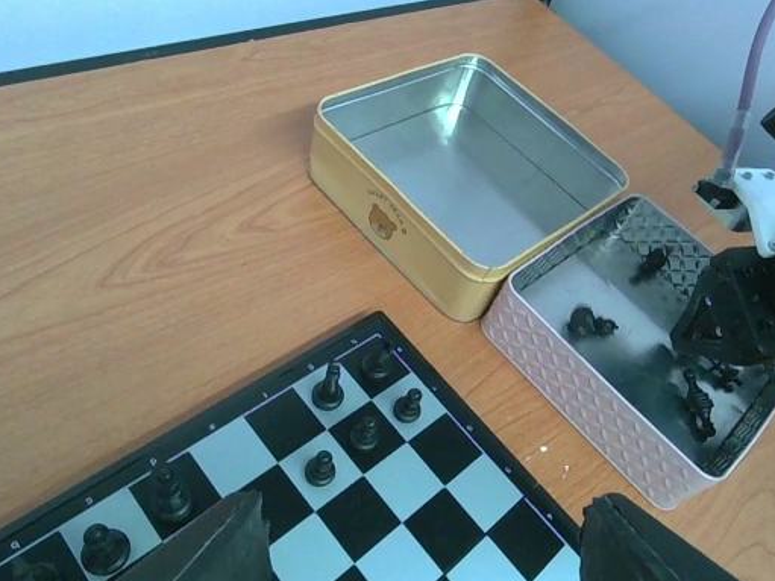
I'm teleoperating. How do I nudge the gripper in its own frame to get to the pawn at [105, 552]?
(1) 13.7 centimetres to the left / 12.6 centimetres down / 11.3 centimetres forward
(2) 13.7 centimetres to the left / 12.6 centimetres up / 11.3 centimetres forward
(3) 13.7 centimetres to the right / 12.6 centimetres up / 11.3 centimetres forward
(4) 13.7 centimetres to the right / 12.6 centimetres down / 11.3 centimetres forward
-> (1) 13.7 centimetres to the left / 12.6 centimetres down / 11.3 centimetres forward
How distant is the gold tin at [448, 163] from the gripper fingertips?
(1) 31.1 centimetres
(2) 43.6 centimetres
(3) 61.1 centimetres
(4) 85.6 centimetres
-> (2) 43.6 centimetres
